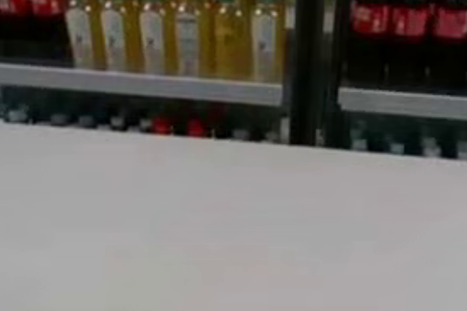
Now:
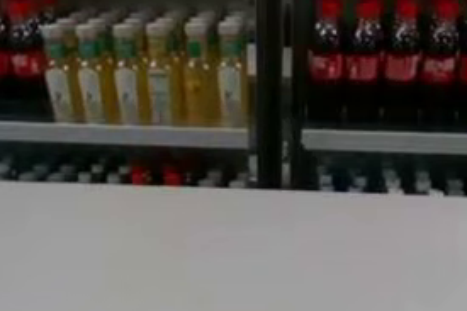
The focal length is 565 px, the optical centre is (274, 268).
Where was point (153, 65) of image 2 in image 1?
[182, 9]
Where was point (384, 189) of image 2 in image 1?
[423, 155]
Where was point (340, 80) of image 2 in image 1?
[384, 35]
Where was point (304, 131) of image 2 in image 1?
[341, 90]
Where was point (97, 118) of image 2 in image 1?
[119, 65]
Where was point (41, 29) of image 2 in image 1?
out of view
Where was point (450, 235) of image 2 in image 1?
out of view
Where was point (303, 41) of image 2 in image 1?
out of view
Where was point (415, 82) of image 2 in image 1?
out of view
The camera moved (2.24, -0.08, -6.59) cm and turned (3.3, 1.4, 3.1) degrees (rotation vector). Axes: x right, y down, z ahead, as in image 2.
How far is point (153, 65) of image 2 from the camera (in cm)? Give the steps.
Same point in image 1: (182, 9)
Lens distortion: small
Corrected for the turn = (182, 9) rotated by (-3.3, -1.4, -3.1) degrees = (157, 52)
Parallax in y = 52 - 65 = -13 px
Pixels from centre = 52 - 268 = -216 px
Depth = (focal length * move down - pixels from centre * move ahead) / parallax = (565 * (-0.08) - (-216) * (-6.59)) / (-13) = (-45.2 - 1423.44) / (-13) = -1468.64 / (-13) = 113.0 cm
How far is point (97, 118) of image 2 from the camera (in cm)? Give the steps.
Same point in image 1: (119, 65)
Lens distortion: small
Corrected for the turn = (119, 65) rotated by (-3.3, -1.4, -3.1) degrees = (97, 109)
Parallax in y = 109 - 118 = -9 px, too small to triangulate
Depth ~ 116.9 cm
